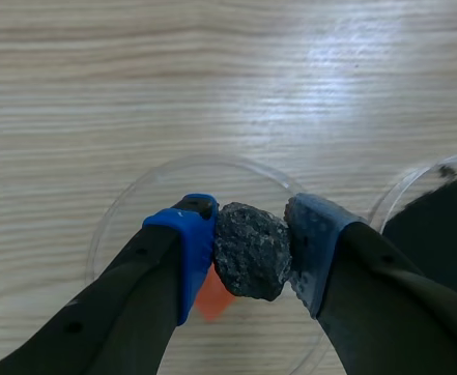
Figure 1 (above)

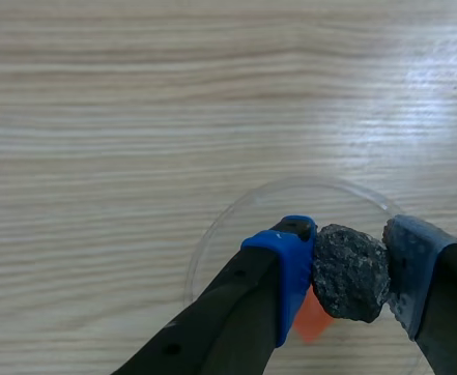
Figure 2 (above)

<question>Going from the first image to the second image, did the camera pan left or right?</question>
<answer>left</answer>
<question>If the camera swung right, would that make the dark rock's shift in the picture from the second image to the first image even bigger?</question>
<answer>yes</answer>
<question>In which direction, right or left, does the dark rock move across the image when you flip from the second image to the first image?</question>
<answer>left</answer>
